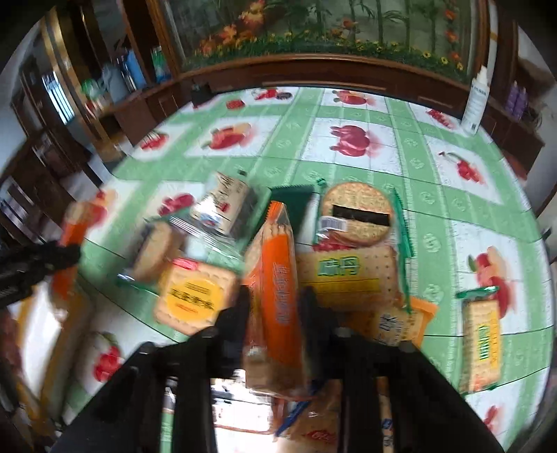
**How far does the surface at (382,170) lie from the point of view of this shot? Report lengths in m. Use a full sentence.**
The estimated depth of the surface at (382,170) from the camera is 0.244 m.

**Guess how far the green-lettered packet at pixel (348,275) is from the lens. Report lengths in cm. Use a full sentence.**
The range from the camera to the green-lettered packet at pixel (348,275) is 14.5 cm.

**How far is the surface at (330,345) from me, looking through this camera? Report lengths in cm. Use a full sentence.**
The surface at (330,345) is at a depth of 7.1 cm.

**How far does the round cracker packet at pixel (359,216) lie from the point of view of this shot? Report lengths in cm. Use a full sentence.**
The camera sees the round cracker packet at pixel (359,216) at a depth of 18.9 cm.

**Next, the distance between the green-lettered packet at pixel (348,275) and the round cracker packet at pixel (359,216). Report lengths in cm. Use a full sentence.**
The actual distance between the green-lettered packet at pixel (348,275) and the round cracker packet at pixel (359,216) is close to 6.9 cm.

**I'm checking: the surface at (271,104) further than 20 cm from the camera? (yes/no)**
yes

